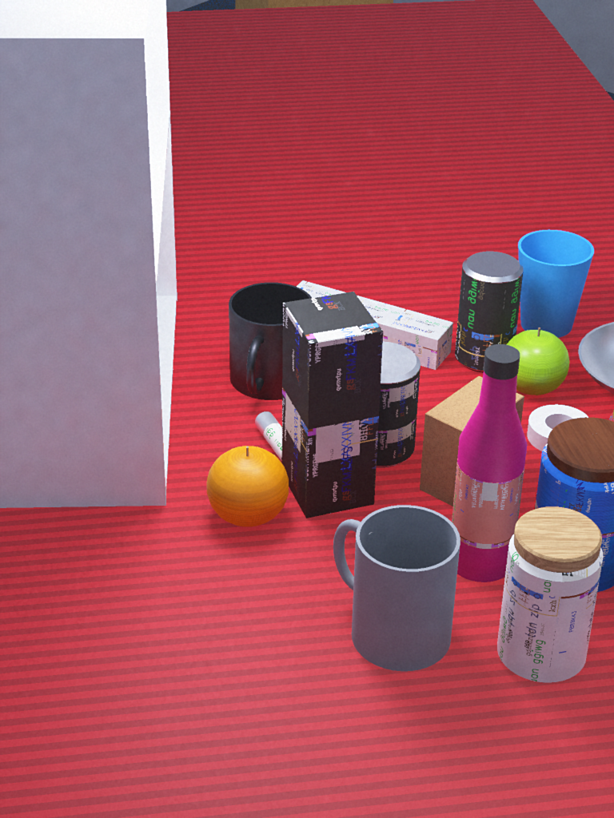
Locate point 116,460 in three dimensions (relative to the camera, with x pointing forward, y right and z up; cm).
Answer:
(144.3, -18.2, -4.9)

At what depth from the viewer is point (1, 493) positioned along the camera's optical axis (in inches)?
57.46

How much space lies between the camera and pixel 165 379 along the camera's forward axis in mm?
1647

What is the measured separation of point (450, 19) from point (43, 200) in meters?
1.481

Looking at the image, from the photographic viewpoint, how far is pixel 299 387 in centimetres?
140.5

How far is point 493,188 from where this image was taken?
2.064m

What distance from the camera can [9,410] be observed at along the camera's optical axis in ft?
4.611

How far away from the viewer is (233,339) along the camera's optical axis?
5.299 ft

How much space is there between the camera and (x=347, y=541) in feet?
4.712

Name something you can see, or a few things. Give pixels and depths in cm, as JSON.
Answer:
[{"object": "bottle", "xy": [490, 470], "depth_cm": 131.8}, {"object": "mug", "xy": [259, 339], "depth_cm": 157.6}]

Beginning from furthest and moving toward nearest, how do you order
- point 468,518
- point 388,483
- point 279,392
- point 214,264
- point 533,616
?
point 214,264 > point 279,392 > point 388,483 > point 468,518 > point 533,616

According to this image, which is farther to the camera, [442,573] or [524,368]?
[524,368]

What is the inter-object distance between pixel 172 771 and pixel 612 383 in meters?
0.716

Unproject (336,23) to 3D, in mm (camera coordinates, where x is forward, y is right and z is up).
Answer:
(2573, 50, 658)

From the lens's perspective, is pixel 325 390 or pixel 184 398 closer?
pixel 325 390

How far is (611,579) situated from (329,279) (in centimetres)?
62.4

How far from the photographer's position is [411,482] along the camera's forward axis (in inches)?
59.58

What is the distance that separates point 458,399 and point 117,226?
0.384 m
